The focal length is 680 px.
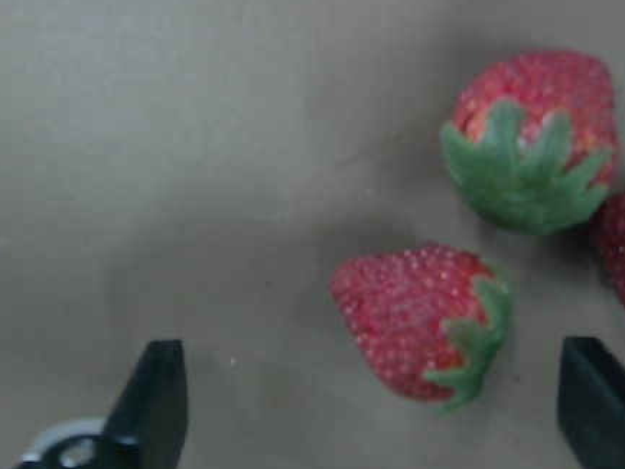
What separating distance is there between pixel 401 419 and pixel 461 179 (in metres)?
0.070

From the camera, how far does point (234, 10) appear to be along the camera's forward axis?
12.7 centimetres

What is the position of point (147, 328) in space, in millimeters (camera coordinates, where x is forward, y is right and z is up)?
(151, -36, -21)

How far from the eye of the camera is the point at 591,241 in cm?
14.8

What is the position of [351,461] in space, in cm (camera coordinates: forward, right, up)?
(16.8, 1.0, -5.5)

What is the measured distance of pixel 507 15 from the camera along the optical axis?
13.0 centimetres

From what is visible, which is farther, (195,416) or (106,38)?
(195,416)

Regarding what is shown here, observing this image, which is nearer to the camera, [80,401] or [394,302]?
[394,302]

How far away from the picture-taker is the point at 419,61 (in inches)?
5.21

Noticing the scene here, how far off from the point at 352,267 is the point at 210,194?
3.3cm

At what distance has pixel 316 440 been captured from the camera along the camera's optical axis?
0.165m

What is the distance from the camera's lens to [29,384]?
0.510ft

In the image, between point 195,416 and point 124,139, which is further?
point 195,416

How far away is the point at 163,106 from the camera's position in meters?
0.133

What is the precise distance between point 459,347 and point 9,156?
0.095 m

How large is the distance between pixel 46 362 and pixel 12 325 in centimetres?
1.1

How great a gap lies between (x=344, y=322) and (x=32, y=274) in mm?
68

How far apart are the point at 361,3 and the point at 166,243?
0.208ft

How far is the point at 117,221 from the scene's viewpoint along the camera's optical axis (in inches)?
5.58

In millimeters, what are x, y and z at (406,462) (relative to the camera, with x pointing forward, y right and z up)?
(169, 23, -56)

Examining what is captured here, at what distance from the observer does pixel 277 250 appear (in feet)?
0.479
